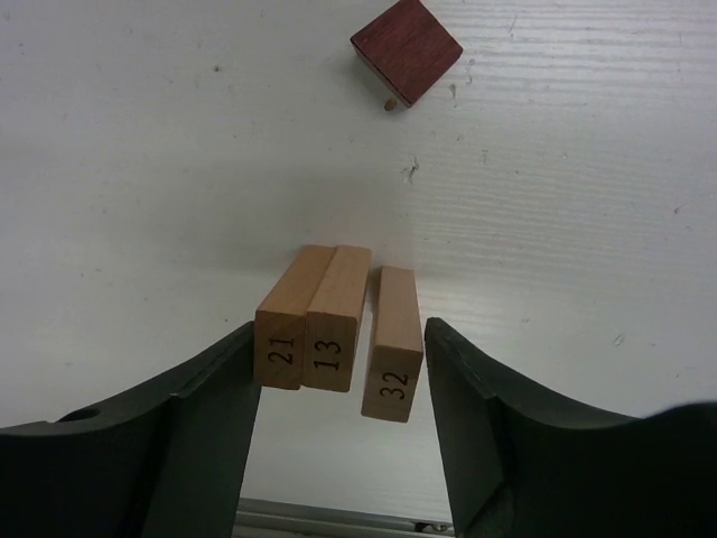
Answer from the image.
Lining my fingers up with the dark reddish-brown block at pixel [407, 47] takes a sideways move of 2.2 cm to the right.
The off-center distance of the light tan block at pixel [280, 322] from the gripper centerline is 1.7 cm to the left.
The approach-axis offset between the TCP and the dark reddish-brown block at pixel [407, 47] is 7.6 cm.
